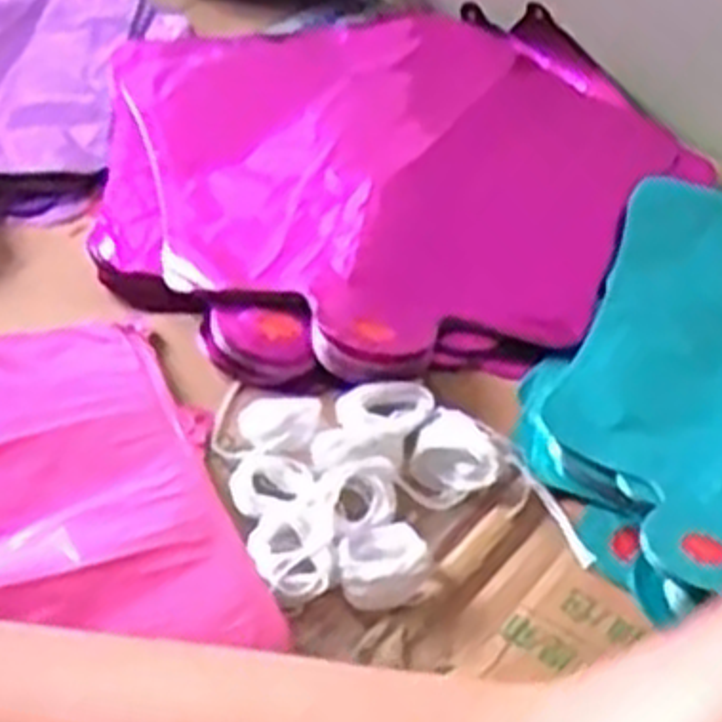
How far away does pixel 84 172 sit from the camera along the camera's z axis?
59.7 cm

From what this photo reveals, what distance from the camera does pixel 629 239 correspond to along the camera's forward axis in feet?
1.859

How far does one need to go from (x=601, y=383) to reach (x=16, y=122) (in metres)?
0.283

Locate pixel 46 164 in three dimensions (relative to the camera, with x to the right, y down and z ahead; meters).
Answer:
(-0.134, -0.083, 0.593)

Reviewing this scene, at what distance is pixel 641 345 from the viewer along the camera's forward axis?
1.682 ft

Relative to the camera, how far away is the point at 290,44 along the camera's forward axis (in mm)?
683

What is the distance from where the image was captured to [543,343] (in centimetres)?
52.7

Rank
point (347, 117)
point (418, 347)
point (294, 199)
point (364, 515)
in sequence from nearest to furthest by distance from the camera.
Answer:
point (364, 515) → point (418, 347) → point (294, 199) → point (347, 117)

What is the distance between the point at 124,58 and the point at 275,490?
29.2cm

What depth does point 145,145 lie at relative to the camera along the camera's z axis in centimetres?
60.4

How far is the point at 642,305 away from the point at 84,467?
8.67 inches

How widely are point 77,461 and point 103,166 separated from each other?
18.9 cm

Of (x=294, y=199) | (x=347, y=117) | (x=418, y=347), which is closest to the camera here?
(x=418, y=347)

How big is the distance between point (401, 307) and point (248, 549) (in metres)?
0.124

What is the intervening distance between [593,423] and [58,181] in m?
0.246

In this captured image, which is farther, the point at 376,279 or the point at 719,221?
the point at 719,221

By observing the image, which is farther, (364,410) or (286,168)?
(286,168)

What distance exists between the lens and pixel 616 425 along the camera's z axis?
48.6cm

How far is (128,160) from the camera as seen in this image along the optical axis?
59.6 centimetres

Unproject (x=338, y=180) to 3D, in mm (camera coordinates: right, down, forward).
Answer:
(-10, -76, 581)

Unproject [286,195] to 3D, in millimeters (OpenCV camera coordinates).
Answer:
(-30, -67, 562)

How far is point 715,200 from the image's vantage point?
594 mm

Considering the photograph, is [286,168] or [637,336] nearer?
[637,336]
